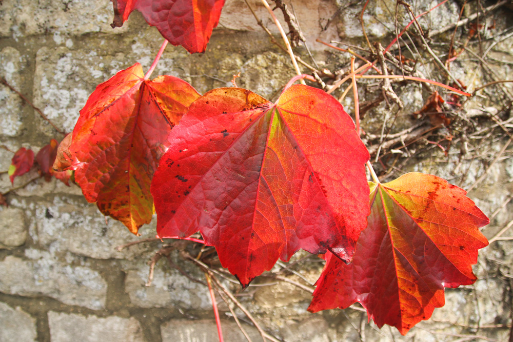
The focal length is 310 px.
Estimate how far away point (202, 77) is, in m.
0.291
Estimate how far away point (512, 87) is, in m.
0.322
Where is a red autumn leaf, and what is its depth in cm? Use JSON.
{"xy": [263, 177], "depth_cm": 17.0}
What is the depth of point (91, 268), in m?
0.322
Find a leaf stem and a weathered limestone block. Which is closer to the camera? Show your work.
Leaf stem: pixel (356, 96), depth ~ 21.7 cm
Weathered limestone block: pixel (84, 230), depth ~ 31.5 cm
Comparison: 21.7 < 31.5
Closer to the camera: leaf stem
